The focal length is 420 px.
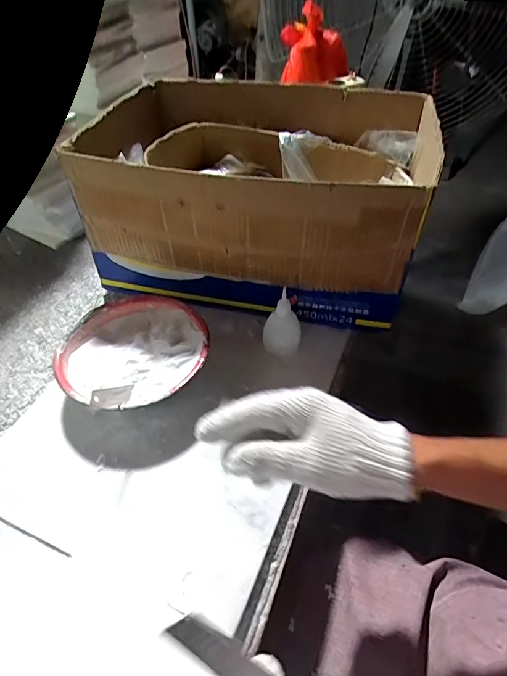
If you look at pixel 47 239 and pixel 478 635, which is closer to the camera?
pixel 478 635

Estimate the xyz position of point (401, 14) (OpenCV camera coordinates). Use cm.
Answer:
(37.7, -82.2, 107.1)

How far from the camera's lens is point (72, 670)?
30.9 centimetres

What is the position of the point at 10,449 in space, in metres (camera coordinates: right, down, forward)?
(-0.257, 0.118, 0.446)

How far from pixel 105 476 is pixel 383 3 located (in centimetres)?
126.1

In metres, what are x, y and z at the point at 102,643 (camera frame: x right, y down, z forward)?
(-0.116, 0.234, 0.324)

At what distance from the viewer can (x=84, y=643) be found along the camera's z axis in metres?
0.323

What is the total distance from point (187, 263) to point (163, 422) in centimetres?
19.6

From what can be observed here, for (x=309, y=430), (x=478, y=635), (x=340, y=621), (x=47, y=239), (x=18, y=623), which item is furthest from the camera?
(x=47, y=239)

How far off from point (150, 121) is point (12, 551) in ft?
1.929

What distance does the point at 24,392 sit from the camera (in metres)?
0.504

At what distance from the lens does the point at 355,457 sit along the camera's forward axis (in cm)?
28.2

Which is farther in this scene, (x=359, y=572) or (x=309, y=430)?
(x=359, y=572)

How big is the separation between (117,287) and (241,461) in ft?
1.283

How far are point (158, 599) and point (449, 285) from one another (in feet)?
5.269

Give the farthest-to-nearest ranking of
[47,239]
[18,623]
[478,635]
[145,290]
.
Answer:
[47,239], [145,290], [478,635], [18,623]

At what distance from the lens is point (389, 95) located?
1.882 feet

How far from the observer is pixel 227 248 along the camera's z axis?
48.9cm

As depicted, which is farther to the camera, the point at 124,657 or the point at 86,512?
the point at 86,512

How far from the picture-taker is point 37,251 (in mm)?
699

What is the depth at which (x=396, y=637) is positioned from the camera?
1.228 feet

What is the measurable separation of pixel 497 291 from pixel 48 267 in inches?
54.85

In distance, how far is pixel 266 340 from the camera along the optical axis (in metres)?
0.525
